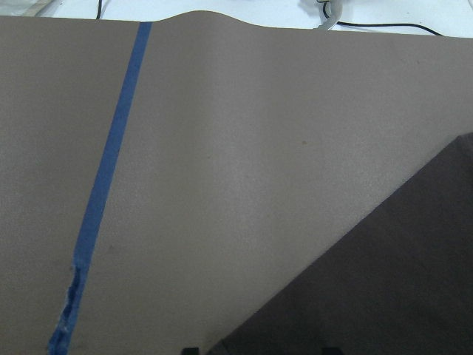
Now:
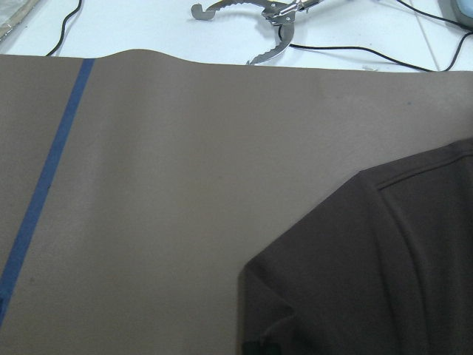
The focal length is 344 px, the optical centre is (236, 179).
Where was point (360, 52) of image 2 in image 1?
[410, 30]
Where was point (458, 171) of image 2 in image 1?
out of view
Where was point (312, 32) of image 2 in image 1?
[359, 10]
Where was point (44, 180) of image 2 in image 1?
[113, 144]
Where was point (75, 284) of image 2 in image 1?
[159, 252]
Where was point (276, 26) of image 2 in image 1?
[321, 3]
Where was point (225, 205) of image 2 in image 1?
[312, 170]
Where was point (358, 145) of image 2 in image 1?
[448, 110]
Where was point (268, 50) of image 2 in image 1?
[314, 27]
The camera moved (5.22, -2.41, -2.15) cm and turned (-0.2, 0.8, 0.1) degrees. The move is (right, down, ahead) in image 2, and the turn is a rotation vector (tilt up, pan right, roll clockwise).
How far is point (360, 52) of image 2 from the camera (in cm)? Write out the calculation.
Same point in image 1: (410, 30)
Lens distortion: small
Corrected for the turn = (410, 30) rotated by (0.2, -0.8, -0.1) degrees = (404, 29)
Shift in x = 404 - 360 = 44 px
Pixels from centre = 404 - 236 = 168 px
Depth = (focal length × move right - pixels from centre × move ahead) / shift = (344 × 5.22 - 168 × (-2.15)) / 44 = (1795.68 - (-361.2)) / 44 = 2156.88 / 44 = 49.0 cm
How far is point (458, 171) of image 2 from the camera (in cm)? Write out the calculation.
Same point in image 1: out of view, so can't triangulate
Depth ≈ 25.7 cm
